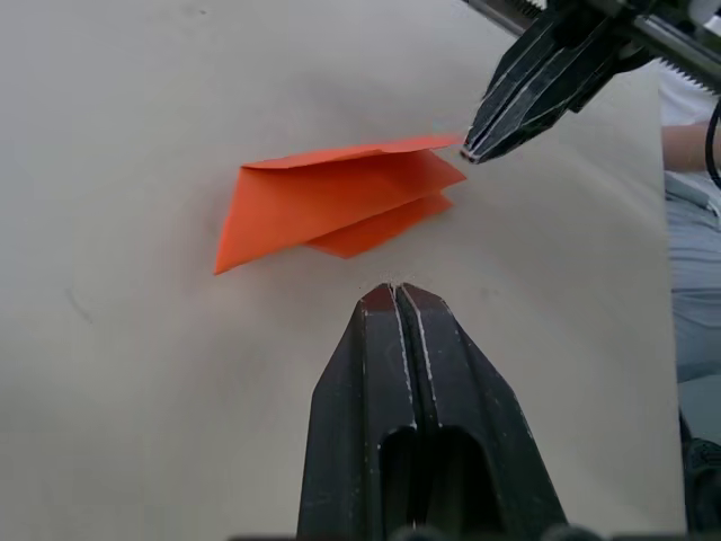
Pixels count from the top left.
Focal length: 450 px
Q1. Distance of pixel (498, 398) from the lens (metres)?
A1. Pixel (498, 398) sits about 0.065 metres away.

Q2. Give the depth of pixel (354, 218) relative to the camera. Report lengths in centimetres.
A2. 19.3 centimetres from the camera.

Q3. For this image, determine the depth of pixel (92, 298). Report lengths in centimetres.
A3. Roughly 15.2 centimetres.

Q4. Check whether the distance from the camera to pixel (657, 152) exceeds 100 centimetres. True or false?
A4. False.

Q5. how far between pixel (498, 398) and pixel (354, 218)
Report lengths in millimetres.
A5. About 136 millimetres apart.

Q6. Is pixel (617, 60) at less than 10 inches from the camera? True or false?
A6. True.

